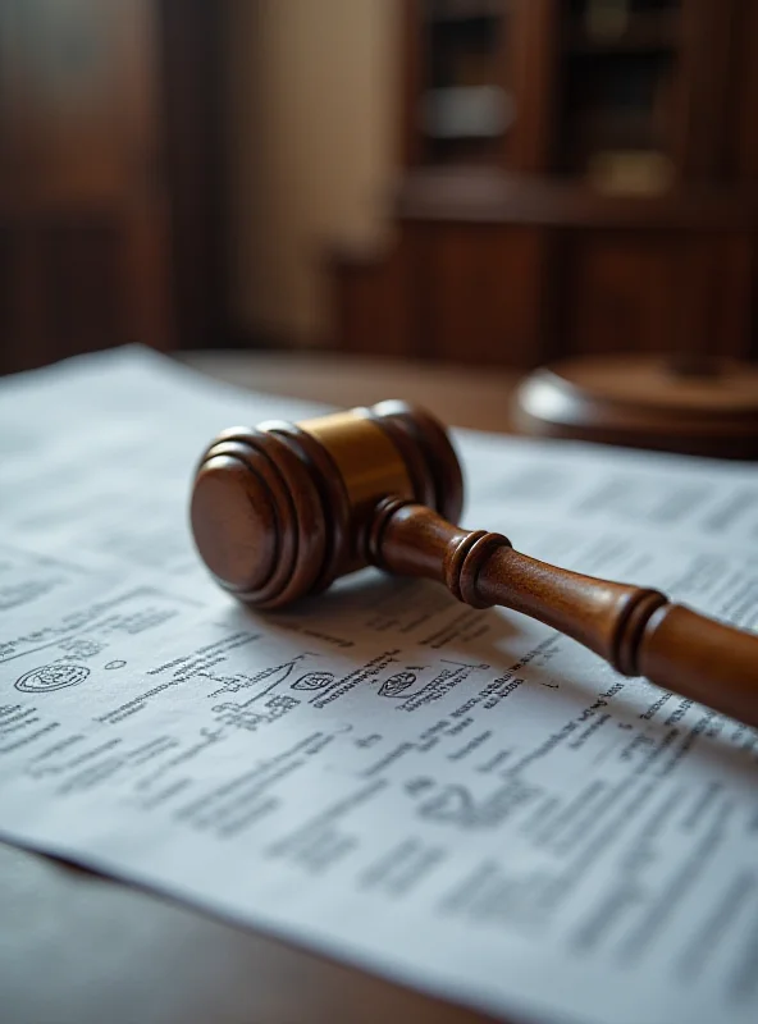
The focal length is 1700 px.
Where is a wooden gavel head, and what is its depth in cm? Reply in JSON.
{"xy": [314, 496], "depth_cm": 43.9}
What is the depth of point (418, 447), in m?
0.476
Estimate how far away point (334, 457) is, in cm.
45.0
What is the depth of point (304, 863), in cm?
34.0
